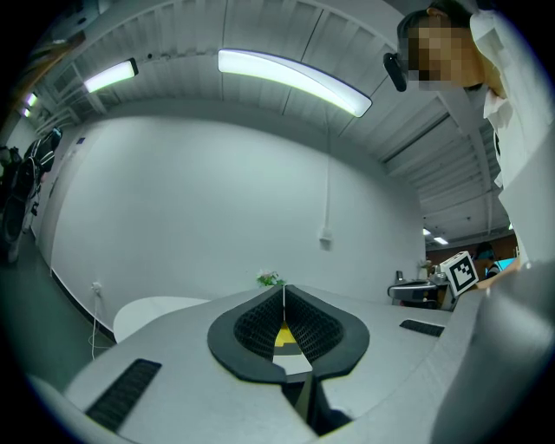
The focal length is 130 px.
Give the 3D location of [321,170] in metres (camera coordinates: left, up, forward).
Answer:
(-0.386, 0.485, 1.145)

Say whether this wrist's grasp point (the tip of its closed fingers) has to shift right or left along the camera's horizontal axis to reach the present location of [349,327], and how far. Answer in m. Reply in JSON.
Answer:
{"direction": "right", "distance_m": 0.025}

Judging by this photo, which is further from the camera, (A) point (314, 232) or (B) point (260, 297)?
(A) point (314, 232)

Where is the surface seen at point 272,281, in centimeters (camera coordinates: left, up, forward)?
(3.9, -32.6, 68.4)

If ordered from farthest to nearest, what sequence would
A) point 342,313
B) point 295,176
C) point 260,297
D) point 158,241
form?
1. point 295,176
2. point 158,241
3. point 260,297
4. point 342,313

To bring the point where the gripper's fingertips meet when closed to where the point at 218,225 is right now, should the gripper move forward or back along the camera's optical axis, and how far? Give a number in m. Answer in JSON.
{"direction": "forward", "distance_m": 0.724}

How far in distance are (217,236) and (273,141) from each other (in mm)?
956

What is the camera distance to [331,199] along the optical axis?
3.592ft

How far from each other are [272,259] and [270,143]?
1000 mm

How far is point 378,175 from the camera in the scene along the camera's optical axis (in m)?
1.378

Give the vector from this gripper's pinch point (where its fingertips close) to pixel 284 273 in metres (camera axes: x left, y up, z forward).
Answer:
(-0.020, -0.298, 0.751)

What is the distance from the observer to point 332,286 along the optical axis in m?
0.917

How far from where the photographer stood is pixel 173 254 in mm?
722

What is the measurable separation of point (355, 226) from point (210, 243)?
1192 millimetres

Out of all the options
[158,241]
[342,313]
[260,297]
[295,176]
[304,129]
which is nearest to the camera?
[342,313]

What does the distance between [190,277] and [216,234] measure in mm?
333

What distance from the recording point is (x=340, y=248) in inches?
39.64

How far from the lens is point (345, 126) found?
3.995ft

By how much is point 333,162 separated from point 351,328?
1.432 metres

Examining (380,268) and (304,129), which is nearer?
(380,268)

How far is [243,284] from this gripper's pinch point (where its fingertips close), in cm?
79.9

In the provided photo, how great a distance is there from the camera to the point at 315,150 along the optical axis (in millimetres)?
1192

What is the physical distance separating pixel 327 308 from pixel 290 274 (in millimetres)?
861

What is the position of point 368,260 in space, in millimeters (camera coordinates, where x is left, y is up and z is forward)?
(-825, -356, 1054)

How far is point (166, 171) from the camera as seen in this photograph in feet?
2.693

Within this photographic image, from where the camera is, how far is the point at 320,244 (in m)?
0.973
